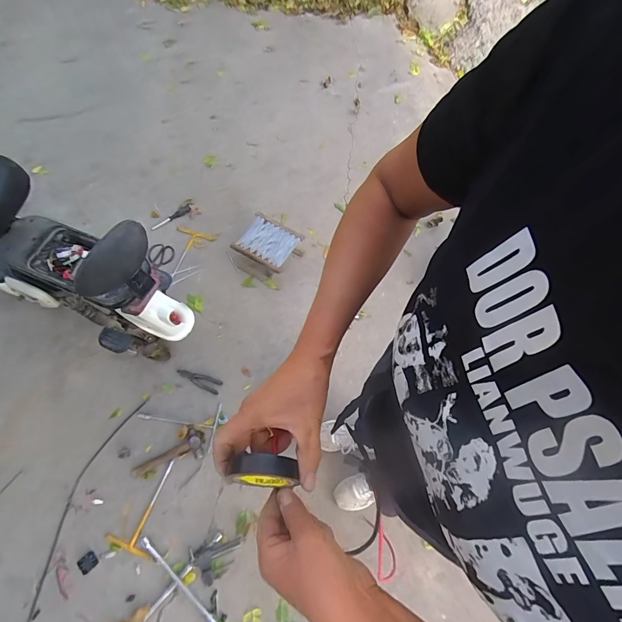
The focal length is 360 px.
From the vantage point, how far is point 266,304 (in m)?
1.519

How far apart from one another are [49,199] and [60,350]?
1.870ft

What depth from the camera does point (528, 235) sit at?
194mm

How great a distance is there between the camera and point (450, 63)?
7.303ft

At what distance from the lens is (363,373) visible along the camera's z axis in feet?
4.371

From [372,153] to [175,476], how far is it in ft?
5.702

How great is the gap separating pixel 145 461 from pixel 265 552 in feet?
3.811

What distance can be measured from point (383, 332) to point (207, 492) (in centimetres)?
84.5

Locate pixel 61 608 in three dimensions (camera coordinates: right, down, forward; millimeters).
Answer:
(-786, 935, 1119)

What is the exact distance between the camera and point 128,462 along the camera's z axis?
4.130 ft

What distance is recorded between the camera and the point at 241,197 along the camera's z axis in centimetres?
167.1

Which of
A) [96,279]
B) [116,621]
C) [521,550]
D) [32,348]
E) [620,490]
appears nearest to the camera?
[620,490]

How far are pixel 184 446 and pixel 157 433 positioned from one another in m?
0.126

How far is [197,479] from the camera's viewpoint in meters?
1.248

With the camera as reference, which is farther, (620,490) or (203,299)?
(203,299)

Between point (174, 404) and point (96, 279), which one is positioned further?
point (174, 404)

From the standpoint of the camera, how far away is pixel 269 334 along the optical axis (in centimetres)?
146.0

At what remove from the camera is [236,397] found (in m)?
1.336

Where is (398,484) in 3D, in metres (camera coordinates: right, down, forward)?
(0.165, 0.326, 0.668)

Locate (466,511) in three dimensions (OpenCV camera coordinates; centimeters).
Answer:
(9.0, 11.6, 20.5)

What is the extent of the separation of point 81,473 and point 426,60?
278.0cm

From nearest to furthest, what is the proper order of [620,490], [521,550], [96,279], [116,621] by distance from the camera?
[620,490] < [521,550] < [96,279] < [116,621]

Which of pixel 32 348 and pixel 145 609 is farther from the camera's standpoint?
pixel 32 348
